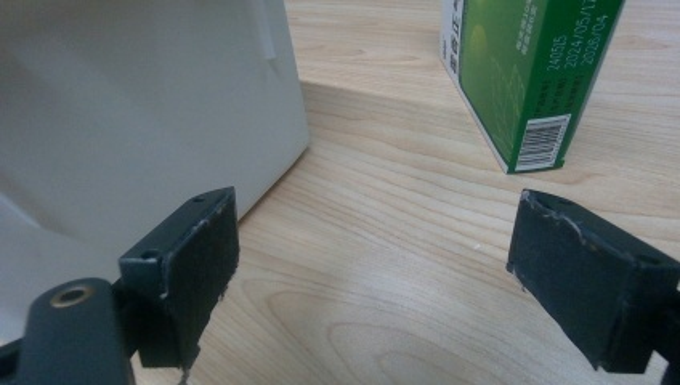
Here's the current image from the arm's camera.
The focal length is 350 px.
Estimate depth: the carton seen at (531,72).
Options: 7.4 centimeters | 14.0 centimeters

14.0 centimeters

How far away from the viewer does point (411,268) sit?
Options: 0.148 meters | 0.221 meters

0.148 meters

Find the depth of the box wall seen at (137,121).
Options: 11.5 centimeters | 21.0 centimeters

11.5 centimeters

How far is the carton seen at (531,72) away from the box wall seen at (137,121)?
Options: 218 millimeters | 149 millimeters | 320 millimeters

149 millimeters

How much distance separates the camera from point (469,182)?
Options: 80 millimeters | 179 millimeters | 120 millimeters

179 millimeters

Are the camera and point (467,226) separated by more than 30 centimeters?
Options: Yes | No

No

